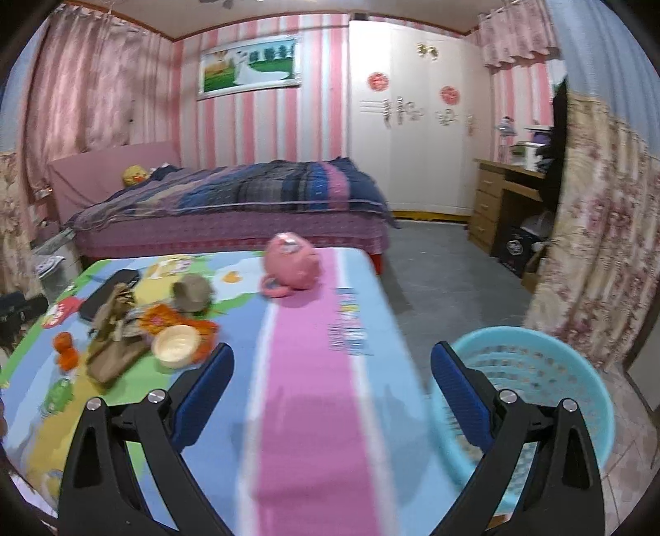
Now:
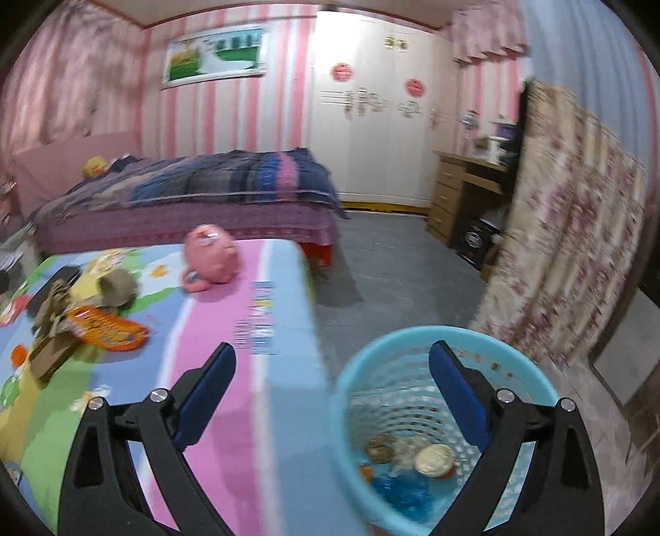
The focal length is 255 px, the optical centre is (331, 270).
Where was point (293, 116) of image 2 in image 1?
[332, 126]
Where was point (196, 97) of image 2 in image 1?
[234, 108]
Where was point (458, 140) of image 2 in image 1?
[495, 147]
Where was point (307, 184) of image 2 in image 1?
[358, 193]
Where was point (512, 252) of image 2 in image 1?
[557, 259]
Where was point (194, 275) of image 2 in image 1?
[272, 281]
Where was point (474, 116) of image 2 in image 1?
[509, 122]
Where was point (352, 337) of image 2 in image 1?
hidden
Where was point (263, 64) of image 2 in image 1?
[298, 74]
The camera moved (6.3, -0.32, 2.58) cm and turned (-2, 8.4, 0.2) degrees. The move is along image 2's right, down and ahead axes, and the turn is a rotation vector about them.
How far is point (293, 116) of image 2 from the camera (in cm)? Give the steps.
In image 1: (332, 126)
Lens distortion: too large to triangulate
Depth ≈ 253.1 cm
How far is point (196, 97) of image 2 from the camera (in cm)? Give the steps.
In image 1: (234, 108)
Lens distortion: too large to triangulate
Depth ≈ 217.9 cm
